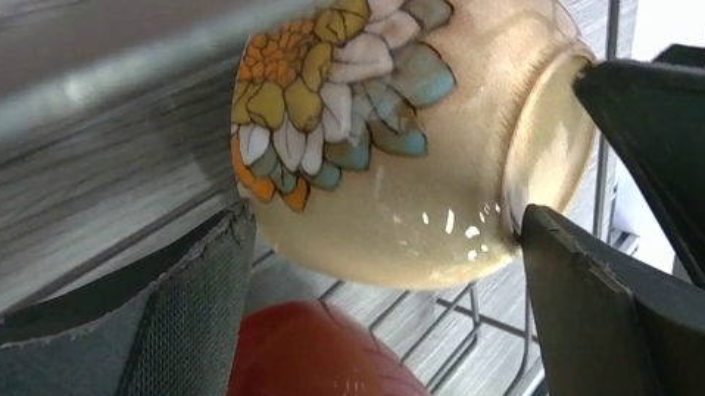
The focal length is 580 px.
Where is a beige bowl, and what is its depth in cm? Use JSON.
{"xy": [402, 115], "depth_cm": 12.8}
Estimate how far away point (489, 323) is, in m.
0.360
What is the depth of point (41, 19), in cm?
12.7
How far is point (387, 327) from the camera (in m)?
0.273
